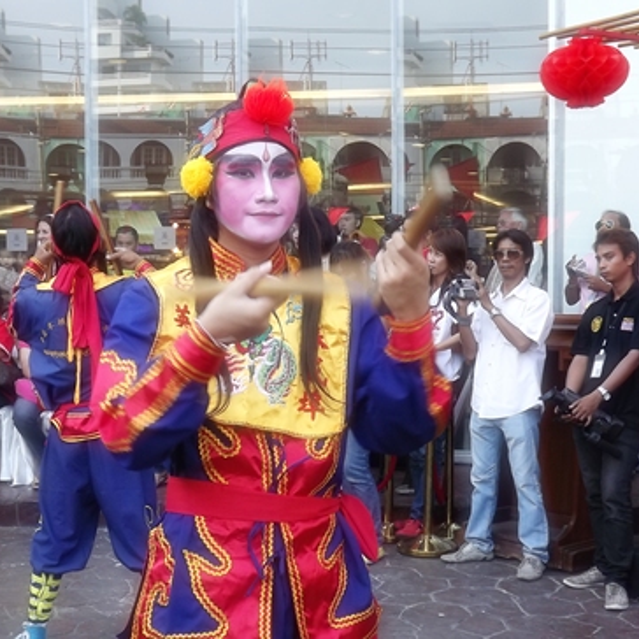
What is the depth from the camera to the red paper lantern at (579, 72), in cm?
462.9
